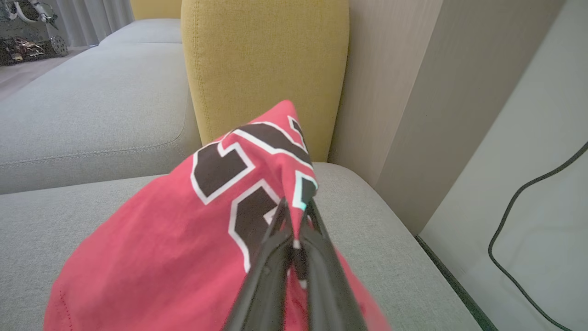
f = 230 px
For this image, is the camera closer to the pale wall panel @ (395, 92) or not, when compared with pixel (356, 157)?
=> yes
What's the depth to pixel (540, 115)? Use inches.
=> 14 inches
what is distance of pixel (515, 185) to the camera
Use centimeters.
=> 41 centimeters
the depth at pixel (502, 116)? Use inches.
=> 16 inches
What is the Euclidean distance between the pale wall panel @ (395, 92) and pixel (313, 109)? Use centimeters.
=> 16 centimeters
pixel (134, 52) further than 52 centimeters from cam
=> yes
